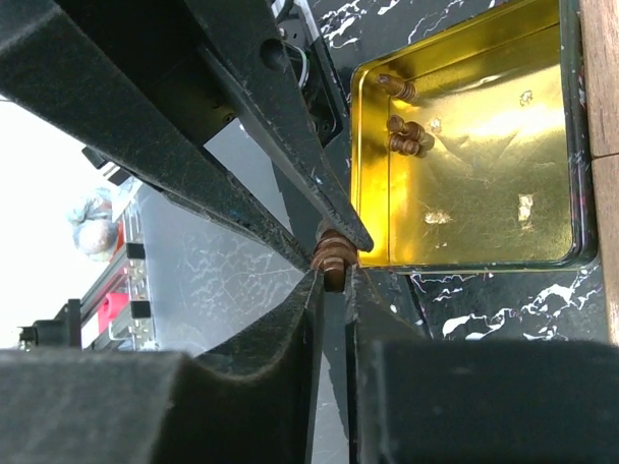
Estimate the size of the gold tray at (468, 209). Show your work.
Real size ≈ 17.5 cm
Edge pixels: (458, 24), (477, 270)
Size in pixels = √((477 − 458)² + (270 − 24)²) = 247 px
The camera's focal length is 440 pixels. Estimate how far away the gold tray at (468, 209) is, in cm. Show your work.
Distance from the camera = focal length × real size / size in pixels = 440 × 17.5 / 247 = 31.2 cm
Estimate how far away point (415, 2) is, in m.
0.400
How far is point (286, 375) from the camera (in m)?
0.073
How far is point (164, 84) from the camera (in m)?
0.138
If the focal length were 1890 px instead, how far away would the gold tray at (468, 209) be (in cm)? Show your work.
Distance from the camera = focal length × real size / size in pixels = 1890 × 17.5 / 247 = 133.9 cm
